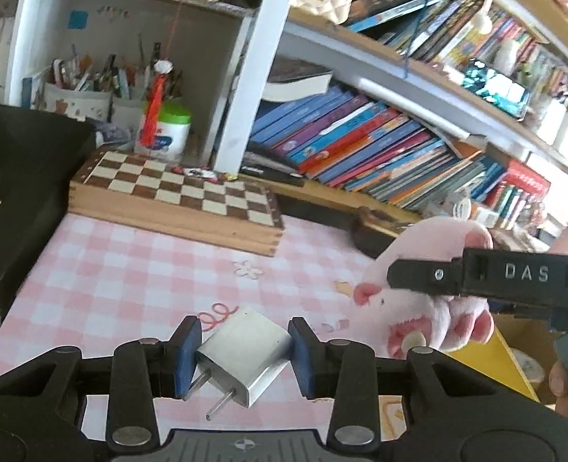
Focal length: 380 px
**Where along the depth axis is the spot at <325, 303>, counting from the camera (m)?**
0.466 meters

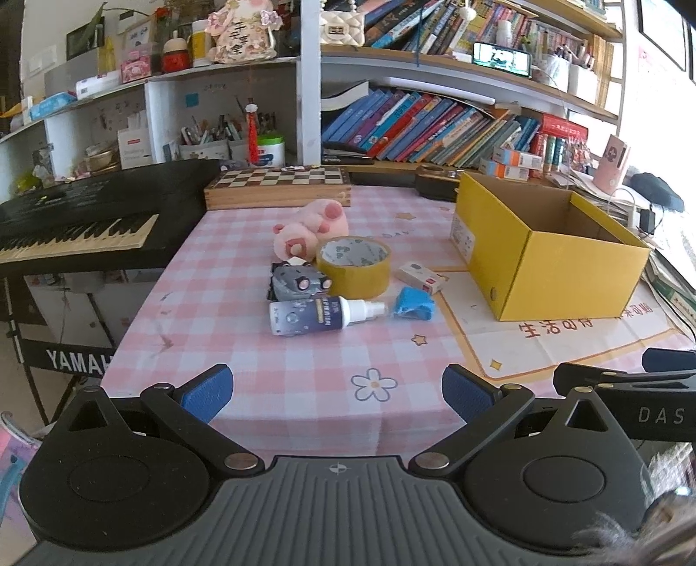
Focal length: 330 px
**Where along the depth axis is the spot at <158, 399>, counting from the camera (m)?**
0.082 meters

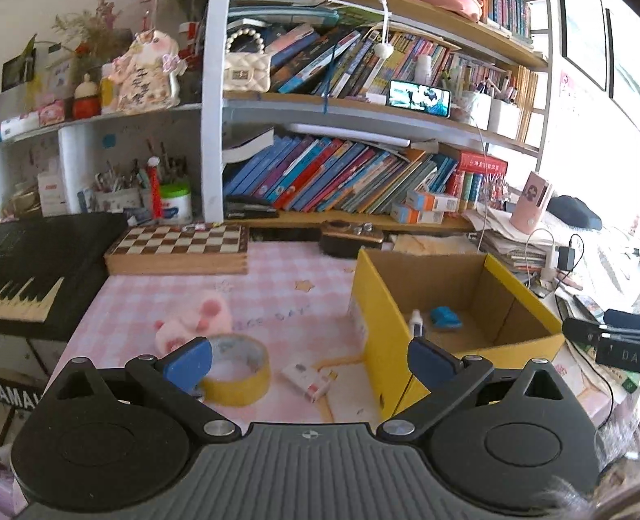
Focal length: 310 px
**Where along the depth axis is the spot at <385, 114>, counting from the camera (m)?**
0.710 meters

